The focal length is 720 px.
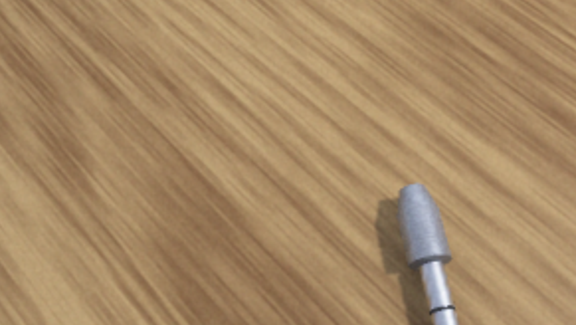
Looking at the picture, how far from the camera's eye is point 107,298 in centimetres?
19.7

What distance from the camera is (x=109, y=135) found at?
0.221 metres

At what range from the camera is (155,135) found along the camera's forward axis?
219 millimetres

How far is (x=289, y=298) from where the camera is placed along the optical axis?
0.192 meters

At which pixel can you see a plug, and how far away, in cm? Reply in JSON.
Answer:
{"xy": [432, 272], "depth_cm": 18.3}

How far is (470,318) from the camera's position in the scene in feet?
0.609
